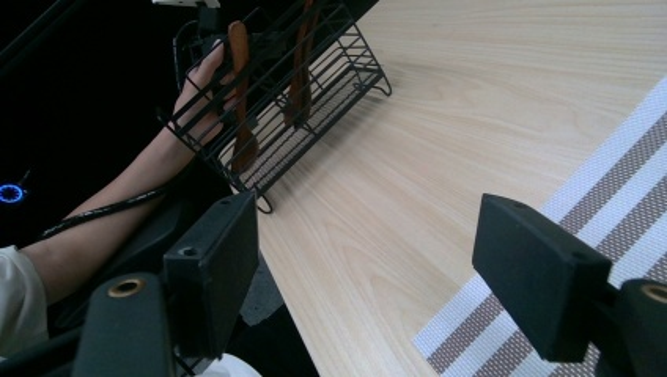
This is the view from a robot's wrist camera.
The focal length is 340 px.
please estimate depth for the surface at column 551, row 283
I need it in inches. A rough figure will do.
3

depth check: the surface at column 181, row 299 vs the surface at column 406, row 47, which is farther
surface at column 406, row 47

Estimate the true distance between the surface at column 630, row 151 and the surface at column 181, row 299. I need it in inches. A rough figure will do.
10

